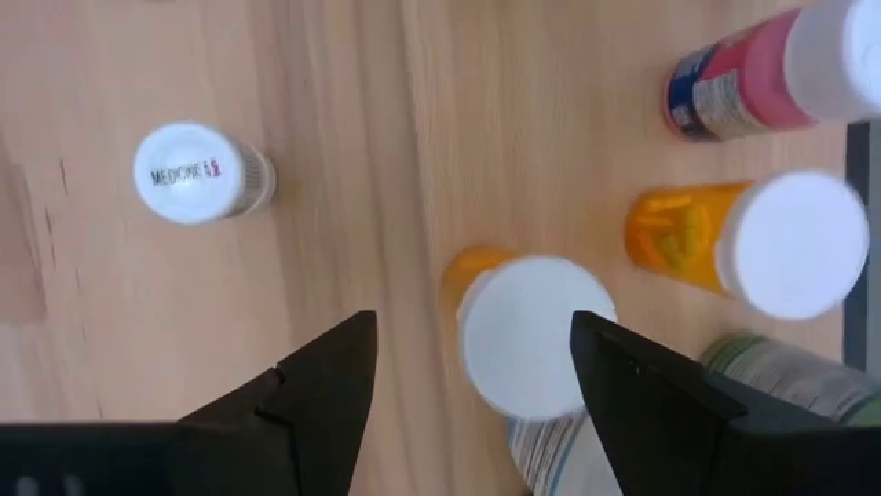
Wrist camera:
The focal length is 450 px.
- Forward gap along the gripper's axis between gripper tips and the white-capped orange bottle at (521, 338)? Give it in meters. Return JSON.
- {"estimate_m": 0.010}
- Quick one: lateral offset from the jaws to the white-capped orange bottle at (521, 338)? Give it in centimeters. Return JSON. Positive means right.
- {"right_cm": 1.2}
